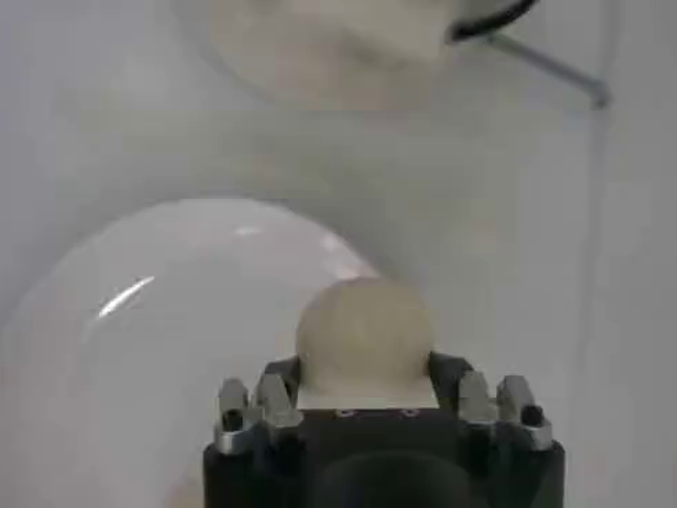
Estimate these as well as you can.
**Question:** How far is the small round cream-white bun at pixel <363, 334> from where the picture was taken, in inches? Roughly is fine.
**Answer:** 8 inches

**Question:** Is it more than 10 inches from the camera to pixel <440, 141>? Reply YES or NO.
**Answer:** YES

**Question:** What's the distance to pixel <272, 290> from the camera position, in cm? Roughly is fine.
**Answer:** 37 centimeters

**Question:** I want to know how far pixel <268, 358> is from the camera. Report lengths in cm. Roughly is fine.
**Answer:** 36 centimeters

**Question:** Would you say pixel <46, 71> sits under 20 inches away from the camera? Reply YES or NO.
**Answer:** YES

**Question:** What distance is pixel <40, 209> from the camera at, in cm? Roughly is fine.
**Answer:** 33 centimeters

